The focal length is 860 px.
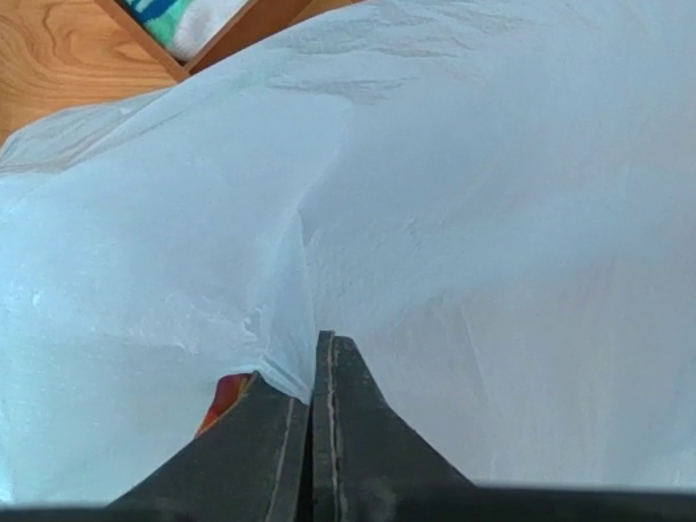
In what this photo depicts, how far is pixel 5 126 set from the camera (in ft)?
1.444

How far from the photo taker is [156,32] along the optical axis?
0.399 metres

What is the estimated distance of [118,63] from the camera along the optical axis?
436 mm

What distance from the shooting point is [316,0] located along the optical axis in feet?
1.365

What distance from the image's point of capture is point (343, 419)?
104 mm

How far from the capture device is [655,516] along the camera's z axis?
0.034 metres
